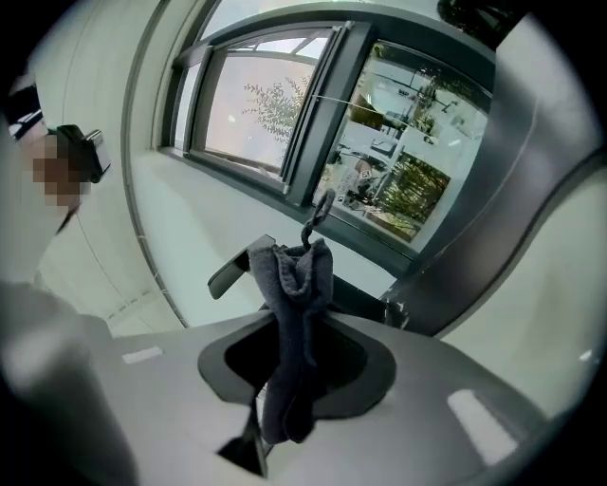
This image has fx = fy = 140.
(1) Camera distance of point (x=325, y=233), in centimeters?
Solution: 44.9 centimeters.
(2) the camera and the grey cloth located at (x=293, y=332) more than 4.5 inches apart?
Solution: No.
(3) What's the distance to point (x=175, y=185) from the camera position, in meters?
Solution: 0.655 meters.
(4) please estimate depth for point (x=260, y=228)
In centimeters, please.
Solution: 50.1 centimeters.
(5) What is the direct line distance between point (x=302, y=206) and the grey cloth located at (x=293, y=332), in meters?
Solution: 0.475 meters.
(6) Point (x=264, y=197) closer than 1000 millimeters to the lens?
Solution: Yes.
